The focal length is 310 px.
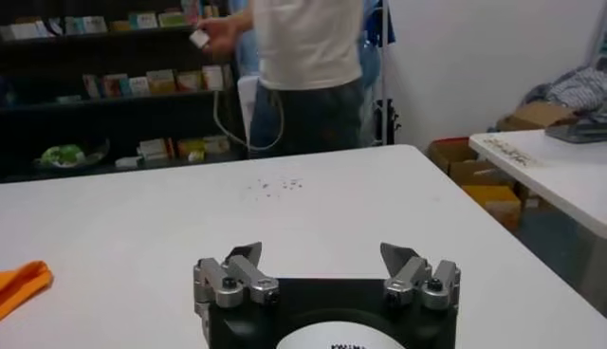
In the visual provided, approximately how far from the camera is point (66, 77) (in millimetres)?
1791

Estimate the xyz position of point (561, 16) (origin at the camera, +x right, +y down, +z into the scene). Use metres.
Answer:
(1.490, -0.933, 1.810)

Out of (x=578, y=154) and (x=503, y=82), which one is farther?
(x=503, y=82)

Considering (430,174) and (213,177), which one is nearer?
(430,174)

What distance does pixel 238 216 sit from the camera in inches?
19.76

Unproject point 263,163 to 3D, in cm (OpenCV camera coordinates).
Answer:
(-10.0, -2.8, 71.0)

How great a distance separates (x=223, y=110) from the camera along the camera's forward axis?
189.1cm

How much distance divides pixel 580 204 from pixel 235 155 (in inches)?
64.63

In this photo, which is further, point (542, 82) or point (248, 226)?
point (542, 82)

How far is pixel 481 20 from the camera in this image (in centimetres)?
179.8

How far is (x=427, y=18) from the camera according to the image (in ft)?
5.847

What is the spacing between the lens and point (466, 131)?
2066mm

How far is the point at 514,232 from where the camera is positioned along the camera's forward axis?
163.1cm

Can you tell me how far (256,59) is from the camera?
5.099 ft

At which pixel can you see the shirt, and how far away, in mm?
[21,284], 392 mm

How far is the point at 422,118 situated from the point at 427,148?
216mm

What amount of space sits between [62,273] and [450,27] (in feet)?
6.812

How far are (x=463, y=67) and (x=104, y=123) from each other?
2.229 metres
